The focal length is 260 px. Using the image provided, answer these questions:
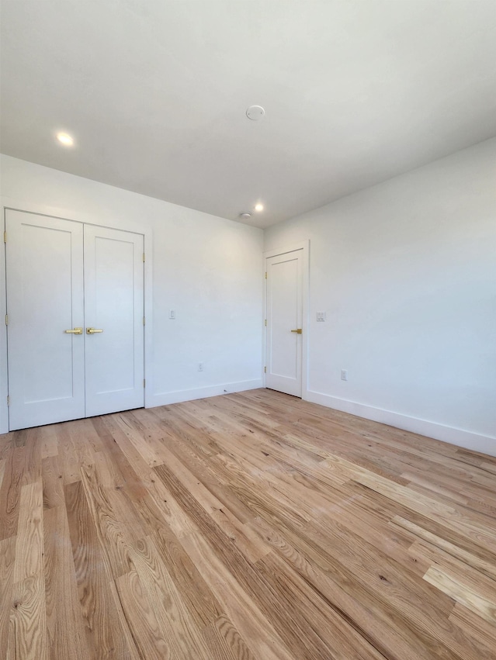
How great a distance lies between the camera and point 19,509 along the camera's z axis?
4.85 feet

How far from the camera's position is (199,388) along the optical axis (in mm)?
3665

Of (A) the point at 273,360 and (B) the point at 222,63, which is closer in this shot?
(B) the point at 222,63

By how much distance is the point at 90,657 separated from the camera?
0.81m

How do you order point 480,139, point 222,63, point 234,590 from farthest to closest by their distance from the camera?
point 480,139, point 222,63, point 234,590

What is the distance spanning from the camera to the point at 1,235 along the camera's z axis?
245 cm

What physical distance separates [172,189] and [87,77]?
139 centimetres

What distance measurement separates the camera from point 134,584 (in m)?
1.05

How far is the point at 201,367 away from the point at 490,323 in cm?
313

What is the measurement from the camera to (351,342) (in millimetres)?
3150

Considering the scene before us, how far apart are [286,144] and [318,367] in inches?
99.3

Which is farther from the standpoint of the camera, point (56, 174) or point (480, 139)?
point (56, 174)

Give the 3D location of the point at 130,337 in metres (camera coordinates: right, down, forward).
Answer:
(-1.41, 0.09, 3.13)

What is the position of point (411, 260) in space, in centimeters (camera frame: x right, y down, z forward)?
(163, -69, 262)

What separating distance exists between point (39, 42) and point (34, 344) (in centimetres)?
230

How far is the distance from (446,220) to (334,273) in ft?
3.94

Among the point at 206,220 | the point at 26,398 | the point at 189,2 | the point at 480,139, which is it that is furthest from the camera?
the point at 206,220

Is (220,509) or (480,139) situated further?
(480,139)

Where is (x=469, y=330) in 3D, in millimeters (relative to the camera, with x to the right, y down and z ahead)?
(1929, 7, 2266)

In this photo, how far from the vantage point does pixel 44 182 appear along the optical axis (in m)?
2.62

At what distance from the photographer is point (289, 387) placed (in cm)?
394

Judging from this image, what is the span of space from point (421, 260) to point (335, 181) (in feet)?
4.00

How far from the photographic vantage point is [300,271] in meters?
3.75
